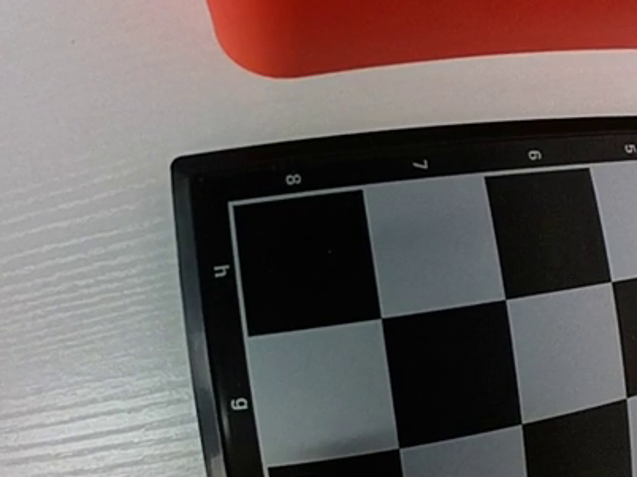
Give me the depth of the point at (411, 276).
Relative to the camera, the point at (411, 276) sits at a depth of 5.1 in.

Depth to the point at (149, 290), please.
From the viewpoint of this photo, the point at (149, 290) is 5.6 in away.

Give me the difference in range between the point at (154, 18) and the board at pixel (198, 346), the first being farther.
From the viewpoint, the point at (154, 18) is farther than the board at pixel (198, 346) by approximately 1.2 in.

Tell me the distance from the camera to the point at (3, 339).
The point at (3, 339) lies at roughly 5.5 in from the camera.

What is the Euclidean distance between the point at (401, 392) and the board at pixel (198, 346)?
The straight-line distance between the point at (401, 392) and the board at pixel (198, 346) is 1.9 in.

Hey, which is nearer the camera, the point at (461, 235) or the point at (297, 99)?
Comparing the point at (461, 235) and the point at (297, 99), the smaller distance from the camera belongs to the point at (461, 235).

